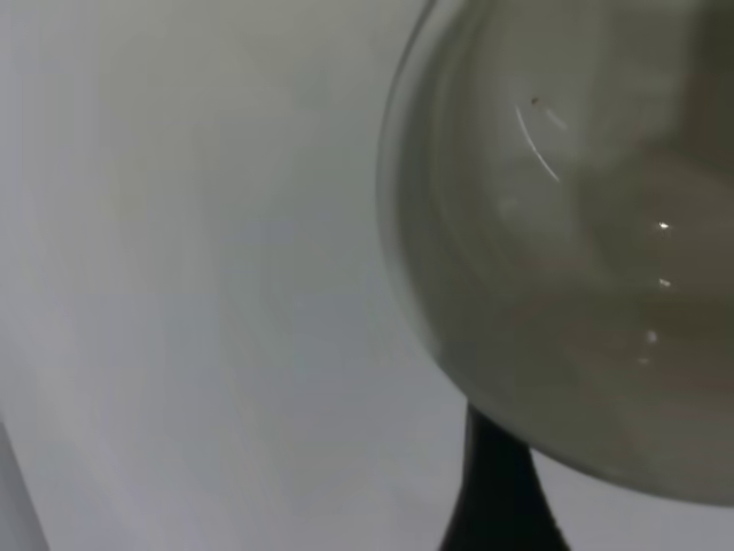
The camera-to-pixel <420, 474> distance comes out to 259 mm.
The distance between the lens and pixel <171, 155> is 229 mm.
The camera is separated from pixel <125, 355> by 281 mm.
